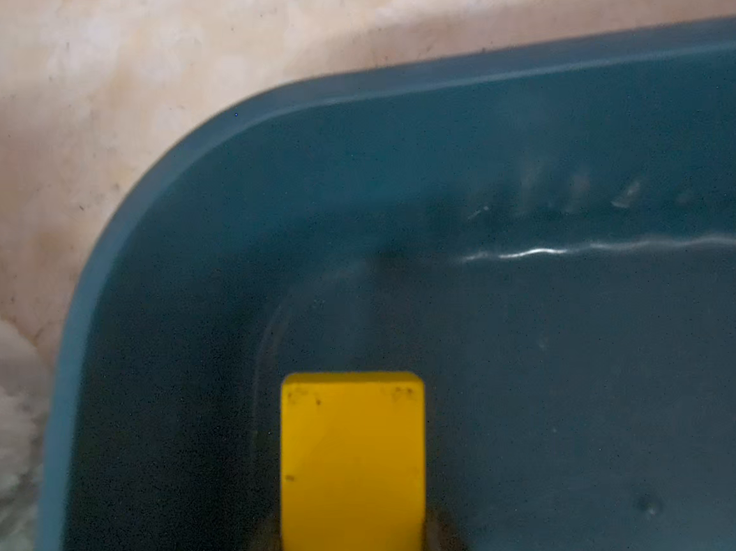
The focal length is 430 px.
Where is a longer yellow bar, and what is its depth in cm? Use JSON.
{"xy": [351, 416], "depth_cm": 8.5}
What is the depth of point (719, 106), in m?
0.080
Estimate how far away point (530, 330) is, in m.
0.123
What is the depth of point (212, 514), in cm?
11.4
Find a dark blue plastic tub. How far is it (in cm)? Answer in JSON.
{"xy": [636, 233], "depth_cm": 11.9}
